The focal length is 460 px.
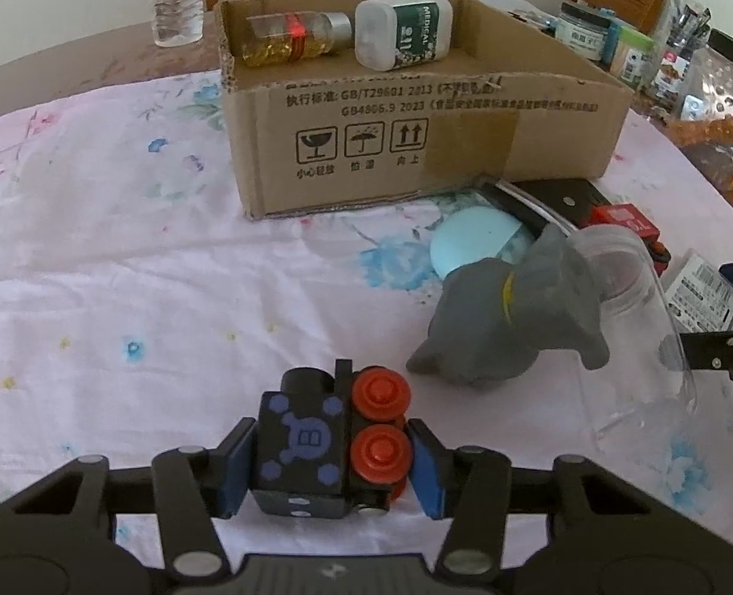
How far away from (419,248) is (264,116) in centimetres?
10.1

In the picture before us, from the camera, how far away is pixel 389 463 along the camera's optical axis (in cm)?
12.7

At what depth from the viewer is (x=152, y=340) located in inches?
7.25

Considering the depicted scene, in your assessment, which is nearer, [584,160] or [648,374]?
[648,374]

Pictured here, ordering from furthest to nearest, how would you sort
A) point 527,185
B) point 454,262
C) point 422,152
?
point 527,185
point 422,152
point 454,262

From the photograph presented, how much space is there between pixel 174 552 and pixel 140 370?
0.133 meters

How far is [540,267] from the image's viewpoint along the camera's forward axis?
0.140 meters

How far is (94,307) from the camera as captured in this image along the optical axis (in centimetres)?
19.1

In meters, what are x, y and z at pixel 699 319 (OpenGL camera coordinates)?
(0.188, -0.010, -0.209)

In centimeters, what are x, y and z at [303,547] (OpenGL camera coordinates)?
(-2.0, -8.3, -13.6)

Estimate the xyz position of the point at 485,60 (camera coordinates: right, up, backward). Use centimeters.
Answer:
(12.0, 23.4, -40.3)

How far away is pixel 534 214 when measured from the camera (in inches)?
8.57

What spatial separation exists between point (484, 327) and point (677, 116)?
0.411 meters

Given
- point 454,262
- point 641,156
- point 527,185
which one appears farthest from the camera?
point 641,156

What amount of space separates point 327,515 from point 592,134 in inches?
10.51

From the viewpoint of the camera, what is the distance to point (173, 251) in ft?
0.714

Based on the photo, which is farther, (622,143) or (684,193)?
(622,143)

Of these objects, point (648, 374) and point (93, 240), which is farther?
point (93, 240)

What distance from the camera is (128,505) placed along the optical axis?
0.278 feet

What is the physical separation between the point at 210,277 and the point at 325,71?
23.6 cm

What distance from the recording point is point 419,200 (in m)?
0.261

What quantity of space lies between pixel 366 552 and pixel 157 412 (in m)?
0.095

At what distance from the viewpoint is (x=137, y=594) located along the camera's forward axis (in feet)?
0.150
